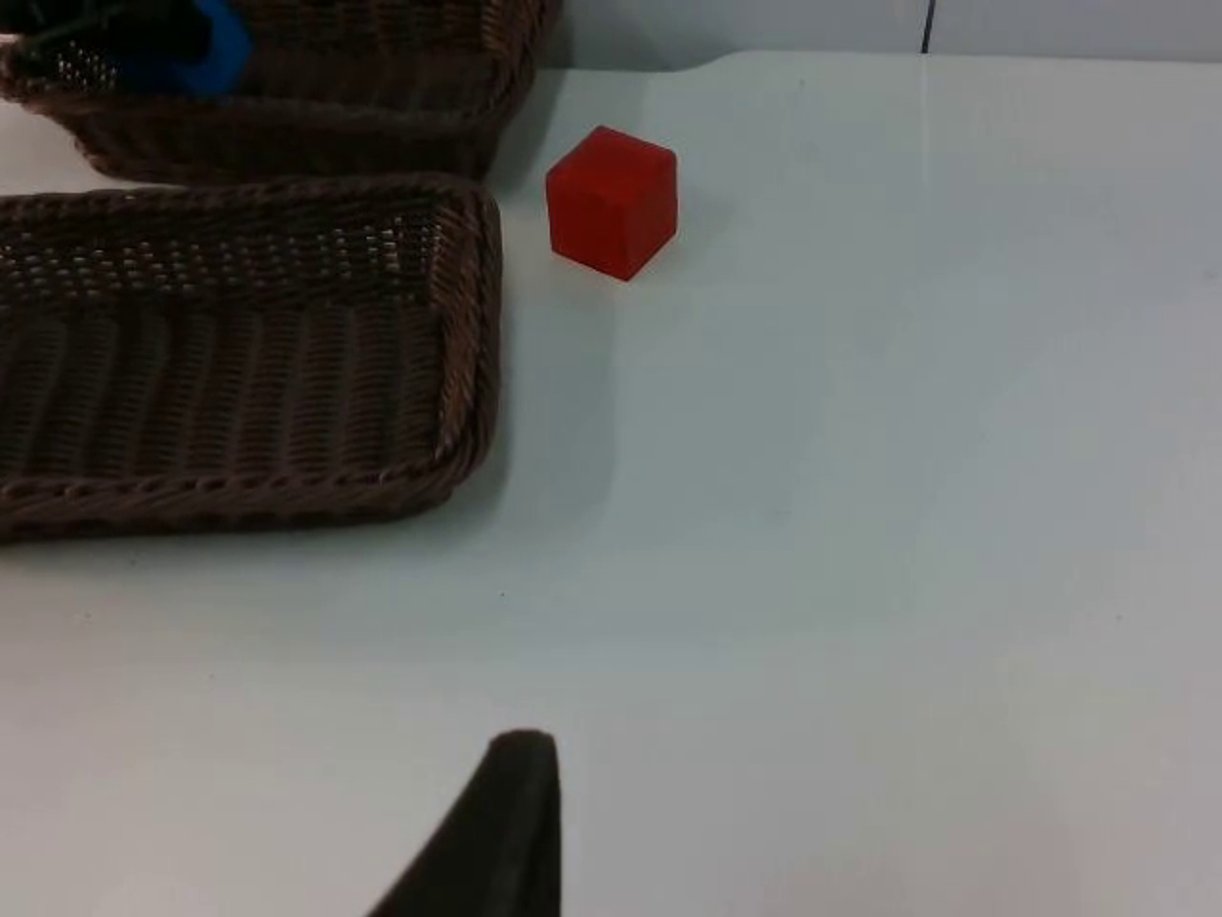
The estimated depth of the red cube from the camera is 0.558 meters.
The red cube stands 0.050 meters high.
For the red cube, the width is 0.072 meters.
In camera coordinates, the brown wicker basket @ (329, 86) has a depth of 0.695 meters.
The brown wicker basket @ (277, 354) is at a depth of 0.550 meters.
